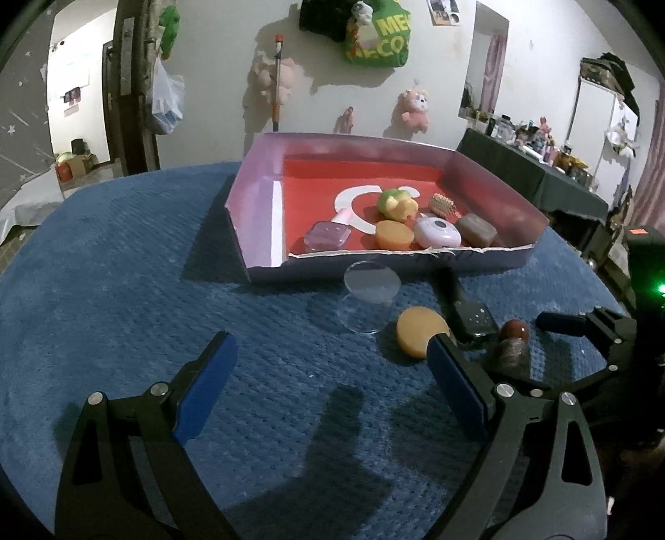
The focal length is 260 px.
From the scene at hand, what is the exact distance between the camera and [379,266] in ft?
0.573

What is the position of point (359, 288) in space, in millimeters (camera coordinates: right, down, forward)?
(18, 14, 158)

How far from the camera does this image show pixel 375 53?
0.873 metres

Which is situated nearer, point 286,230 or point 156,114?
point 286,230

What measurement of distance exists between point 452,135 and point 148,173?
1.607 m

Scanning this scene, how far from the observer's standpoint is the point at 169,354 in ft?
0.448

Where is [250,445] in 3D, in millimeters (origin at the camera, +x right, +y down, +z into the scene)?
(-42, 94, 105)

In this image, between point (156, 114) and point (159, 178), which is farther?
point (156, 114)

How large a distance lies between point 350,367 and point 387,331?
1.56 inches

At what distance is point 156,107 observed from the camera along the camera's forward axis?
23.13 inches

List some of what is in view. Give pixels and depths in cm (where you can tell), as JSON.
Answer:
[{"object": "bench", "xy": [124, 266], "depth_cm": 18.9}, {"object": "clear cup", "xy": [368, 297]}, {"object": "tan disc", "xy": [420, 332], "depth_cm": 15.4}]

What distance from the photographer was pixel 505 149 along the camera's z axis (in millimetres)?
1023

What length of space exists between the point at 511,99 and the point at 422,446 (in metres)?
2.015

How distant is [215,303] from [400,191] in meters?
0.220

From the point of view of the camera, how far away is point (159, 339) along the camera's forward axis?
14.2 centimetres

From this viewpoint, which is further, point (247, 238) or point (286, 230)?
point (286, 230)

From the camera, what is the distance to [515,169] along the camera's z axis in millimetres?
979

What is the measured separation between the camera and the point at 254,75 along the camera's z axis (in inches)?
38.44
